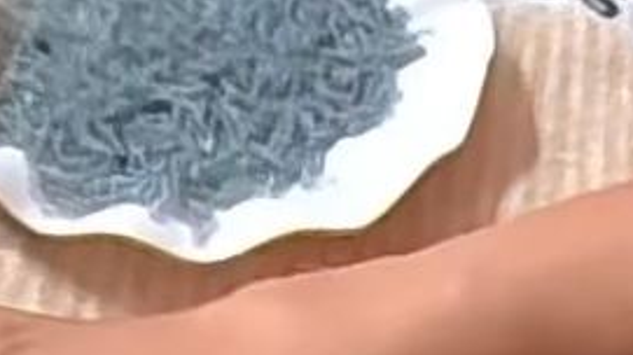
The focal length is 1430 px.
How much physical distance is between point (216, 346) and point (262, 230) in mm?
96

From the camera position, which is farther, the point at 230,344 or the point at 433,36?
the point at 433,36

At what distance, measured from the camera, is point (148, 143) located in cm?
43.0

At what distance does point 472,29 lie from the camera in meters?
0.47

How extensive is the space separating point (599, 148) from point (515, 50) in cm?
5.2

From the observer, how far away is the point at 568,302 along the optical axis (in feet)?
1.08

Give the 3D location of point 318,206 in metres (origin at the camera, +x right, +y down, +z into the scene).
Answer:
(0.001, 0.009, 0.424)

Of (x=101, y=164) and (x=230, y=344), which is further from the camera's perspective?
(x=101, y=164)

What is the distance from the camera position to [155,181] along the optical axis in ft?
1.38

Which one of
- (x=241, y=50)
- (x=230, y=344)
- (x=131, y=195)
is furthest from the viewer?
(x=241, y=50)

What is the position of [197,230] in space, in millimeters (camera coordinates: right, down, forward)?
(-34, 15, 411)

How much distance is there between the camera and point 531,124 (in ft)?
1.53

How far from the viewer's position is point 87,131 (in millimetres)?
430

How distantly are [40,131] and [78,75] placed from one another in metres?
0.03

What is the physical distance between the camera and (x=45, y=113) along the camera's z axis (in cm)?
43.4

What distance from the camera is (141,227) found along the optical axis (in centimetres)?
40.7

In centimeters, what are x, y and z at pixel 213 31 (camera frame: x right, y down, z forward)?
(-3.4, -4.8, 46.5)

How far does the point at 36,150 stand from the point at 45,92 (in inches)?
0.92

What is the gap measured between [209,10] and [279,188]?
77 millimetres

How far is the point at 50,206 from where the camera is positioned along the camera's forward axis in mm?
410

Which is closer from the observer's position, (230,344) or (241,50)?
(230,344)

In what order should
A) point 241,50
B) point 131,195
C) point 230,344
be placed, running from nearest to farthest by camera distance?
1. point 230,344
2. point 131,195
3. point 241,50
